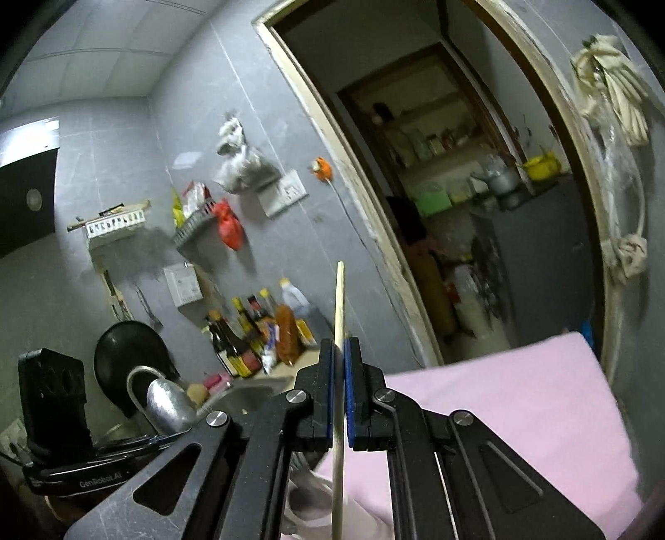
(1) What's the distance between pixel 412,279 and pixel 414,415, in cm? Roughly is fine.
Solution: 73 cm
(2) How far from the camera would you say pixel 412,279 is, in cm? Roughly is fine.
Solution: 77 cm
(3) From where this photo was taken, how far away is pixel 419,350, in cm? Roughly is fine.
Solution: 79 cm
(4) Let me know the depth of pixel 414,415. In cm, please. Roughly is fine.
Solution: 7 cm
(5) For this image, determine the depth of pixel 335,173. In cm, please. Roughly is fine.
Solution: 70 cm
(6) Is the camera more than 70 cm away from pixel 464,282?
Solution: Yes
